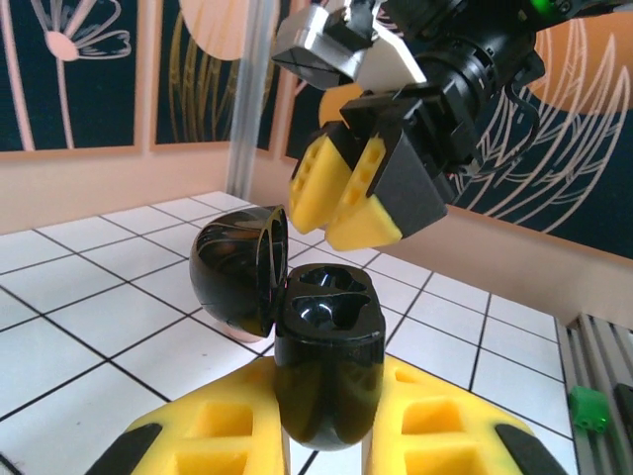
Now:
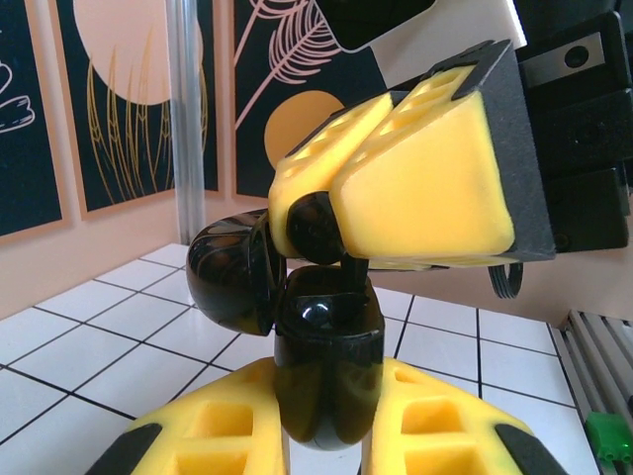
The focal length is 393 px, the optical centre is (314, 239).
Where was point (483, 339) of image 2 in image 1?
[490, 317]
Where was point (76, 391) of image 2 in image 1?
[132, 281]
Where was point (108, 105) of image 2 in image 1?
[188, 52]
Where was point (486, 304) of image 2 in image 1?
[499, 291]
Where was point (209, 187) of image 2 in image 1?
[261, 145]
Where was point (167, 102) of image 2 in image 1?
[238, 60]
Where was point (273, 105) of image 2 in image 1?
hidden
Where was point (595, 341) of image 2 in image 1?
[598, 341]
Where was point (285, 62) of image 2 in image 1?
hidden
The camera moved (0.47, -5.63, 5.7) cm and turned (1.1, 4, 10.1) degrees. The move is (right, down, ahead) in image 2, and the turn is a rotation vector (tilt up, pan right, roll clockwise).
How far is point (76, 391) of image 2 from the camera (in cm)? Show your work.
In image 1: (132, 281)
Lens distortion: small
With the camera's turn undone = (132, 281) rotated by (-1.1, -4, -10.1) degrees = (108, 325)
Parallax in y = 325 − 391 = -66 px
Pixels from centre = 325 − 239 = 86 px
Depth = (focal length × move down − pixels from centre × move ahead) / parallax = (393 × (-5.63) − 86 × 5.7) / (-66) = (-2212.59 − 490.2) / (-66) = -2702.79 / (-66) = 41.0 cm
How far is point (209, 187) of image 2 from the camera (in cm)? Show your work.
In image 1: (261, 145)
Lens distortion: small
With the camera's turn undone = (261, 145) rotated by (-1.1, -4, -10.1) degrees = (218, 165)
Parallax in y = 165 − 187 = -22 px
Pixels from centre = 165 − 239 = -74 px
Depth = (focal length × move down − pixels from centre × move ahead) / parallax = (393 × (-5.63) − (-74) × 5.7) / (-22) = (-2212.59 − (-421.8)) / (-22) = -1790.79 / (-22) = 81.4 cm
